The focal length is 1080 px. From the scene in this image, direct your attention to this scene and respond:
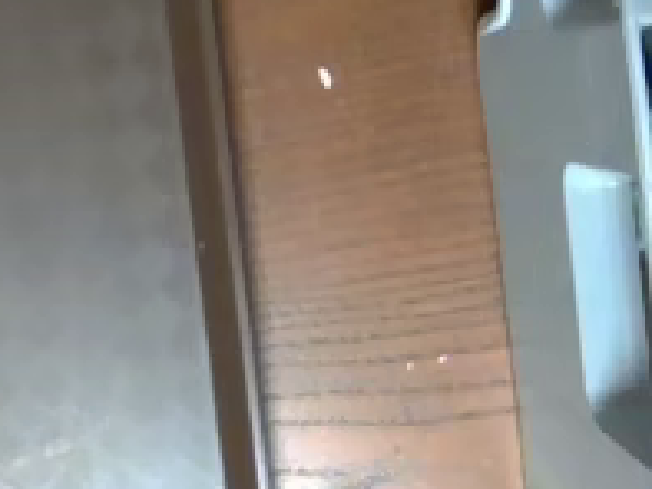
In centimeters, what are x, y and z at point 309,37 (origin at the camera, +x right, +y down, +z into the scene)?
(-0.5, -6.1, 31.7)

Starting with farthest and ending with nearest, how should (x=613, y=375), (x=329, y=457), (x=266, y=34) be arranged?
(x=329, y=457), (x=266, y=34), (x=613, y=375)

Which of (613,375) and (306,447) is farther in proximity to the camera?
(306,447)

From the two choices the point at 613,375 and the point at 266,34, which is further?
the point at 266,34

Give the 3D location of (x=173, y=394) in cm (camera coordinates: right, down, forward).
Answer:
(-4.7, 4.5, 32.8)

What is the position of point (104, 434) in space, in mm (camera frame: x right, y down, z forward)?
(-68, 58, 328)

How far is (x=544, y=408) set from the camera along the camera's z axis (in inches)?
12.49

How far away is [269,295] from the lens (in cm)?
32.9

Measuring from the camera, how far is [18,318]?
0.320m

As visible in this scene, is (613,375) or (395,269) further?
(395,269)

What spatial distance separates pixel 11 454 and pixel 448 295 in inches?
5.54

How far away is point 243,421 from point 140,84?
10.6cm

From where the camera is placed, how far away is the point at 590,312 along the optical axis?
10.78 inches

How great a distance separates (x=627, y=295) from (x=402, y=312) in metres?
0.089

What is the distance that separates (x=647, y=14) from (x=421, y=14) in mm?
105

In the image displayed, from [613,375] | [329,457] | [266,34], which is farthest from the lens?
[329,457]

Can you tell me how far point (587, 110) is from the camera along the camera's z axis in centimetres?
25.0

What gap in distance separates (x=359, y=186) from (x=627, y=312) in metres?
0.093

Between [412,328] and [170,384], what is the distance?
0.074 meters

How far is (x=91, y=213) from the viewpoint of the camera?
12.47 inches

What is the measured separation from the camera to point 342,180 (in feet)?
1.066

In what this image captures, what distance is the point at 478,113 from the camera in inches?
12.83

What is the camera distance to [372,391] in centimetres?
33.6
